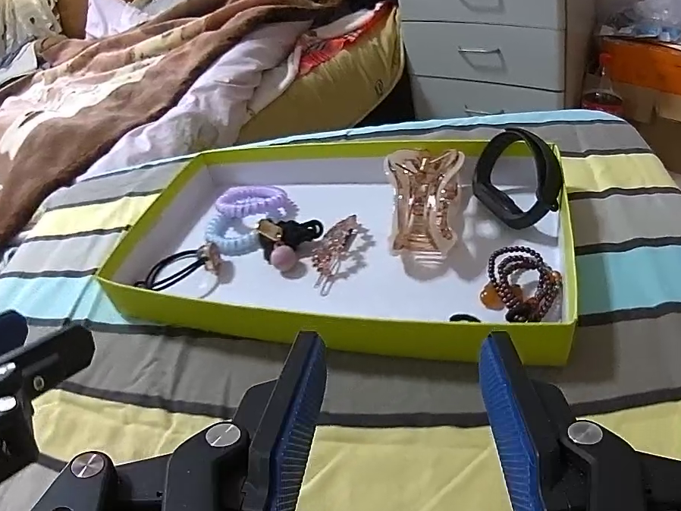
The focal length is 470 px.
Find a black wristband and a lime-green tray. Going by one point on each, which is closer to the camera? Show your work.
Black wristband: at (501, 206), depth ≈ 27.7 cm
Lime-green tray: at (544, 343), depth ≈ 19.4 cm
Comparison: 19.4 < 27.7
Closer to the camera: lime-green tray
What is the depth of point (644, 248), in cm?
25.2
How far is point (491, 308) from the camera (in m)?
0.237
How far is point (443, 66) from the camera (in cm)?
104.1
